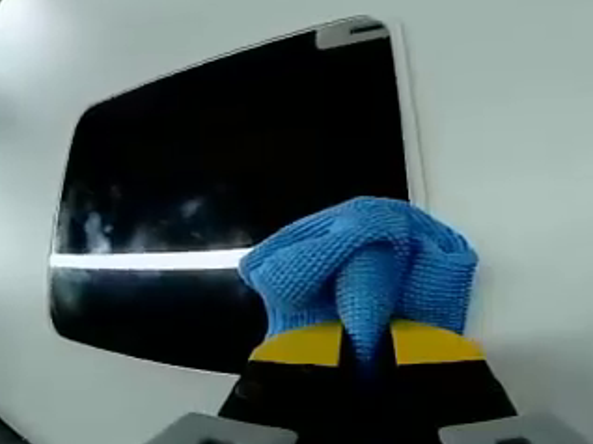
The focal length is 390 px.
[INFO] the bunched blue cleaning cloth located at <360, 267> distance to camera: 10.6 cm
[INFO] distant one of pixel <81, 200>, pixel <474, 321>: pixel <81, 200>
[INFO] dist pixel <474, 321> to the bunched blue cleaning cloth located at <360, 267>: 5.6 cm
[INFO] viewer distance to pixel <124, 200>: 20.9 cm
